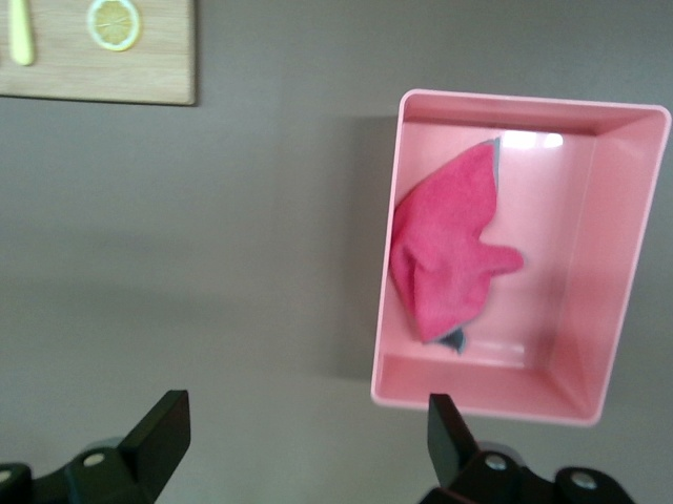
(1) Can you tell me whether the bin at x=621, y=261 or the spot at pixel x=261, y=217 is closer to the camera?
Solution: bin at x=621, y=261
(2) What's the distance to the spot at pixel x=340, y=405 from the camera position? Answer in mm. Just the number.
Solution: 554
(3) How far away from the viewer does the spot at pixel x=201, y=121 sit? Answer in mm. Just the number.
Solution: 488
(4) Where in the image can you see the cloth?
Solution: x=442, y=257
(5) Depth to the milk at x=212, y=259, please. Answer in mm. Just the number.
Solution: not in this picture
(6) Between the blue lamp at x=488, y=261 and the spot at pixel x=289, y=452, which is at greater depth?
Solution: blue lamp not visible
